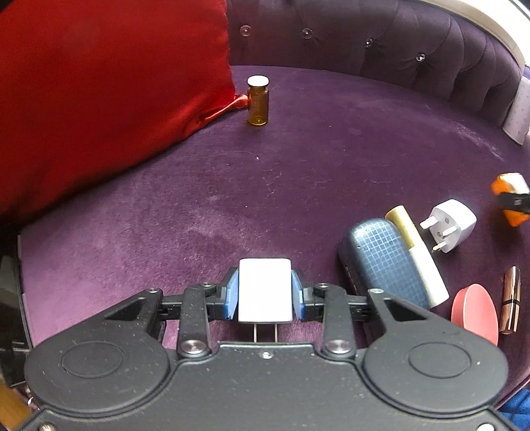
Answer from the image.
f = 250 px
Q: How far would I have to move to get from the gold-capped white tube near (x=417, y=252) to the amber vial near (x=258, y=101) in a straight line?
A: Straight line: 194mm.
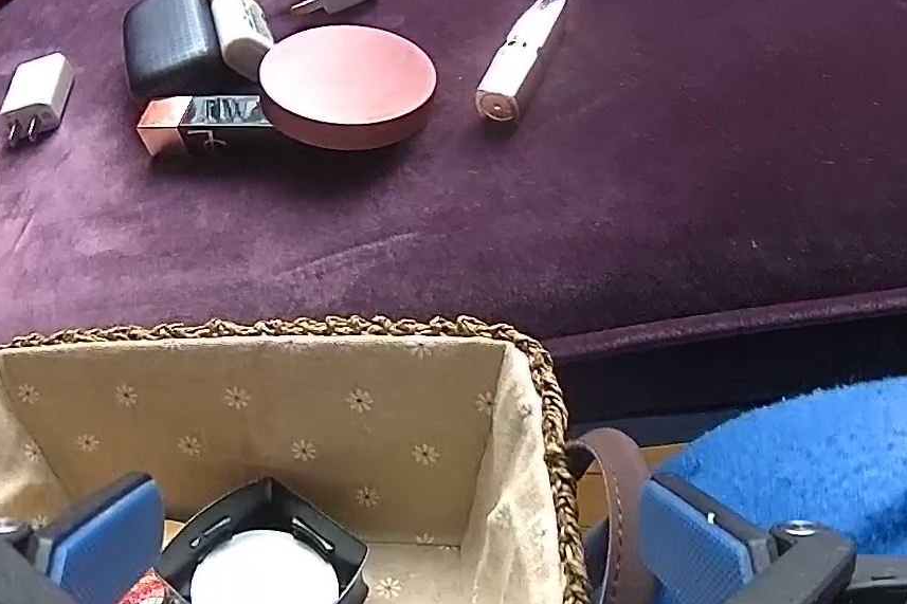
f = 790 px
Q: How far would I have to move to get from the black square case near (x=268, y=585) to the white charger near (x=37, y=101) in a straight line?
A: Straight line: 262mm.
